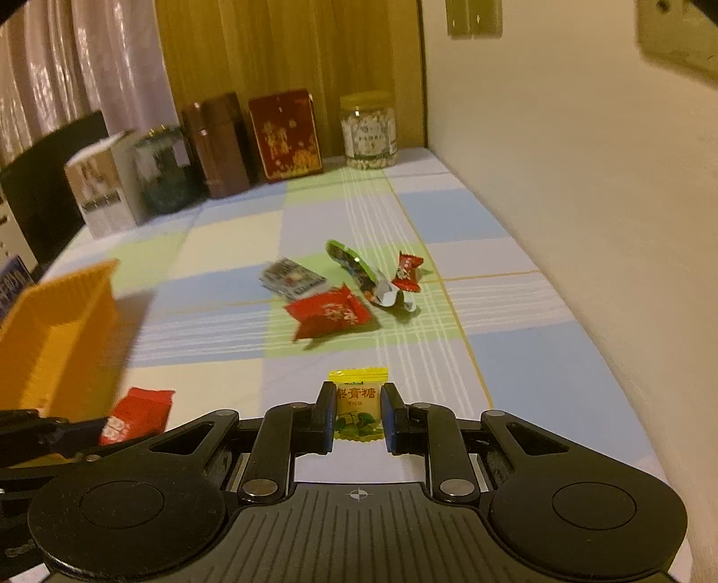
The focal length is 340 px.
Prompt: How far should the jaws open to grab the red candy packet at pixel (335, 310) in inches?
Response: 1.4 inches.

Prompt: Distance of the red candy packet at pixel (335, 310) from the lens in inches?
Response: 11.2 inches.

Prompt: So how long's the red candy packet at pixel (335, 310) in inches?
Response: 2.3 inches.

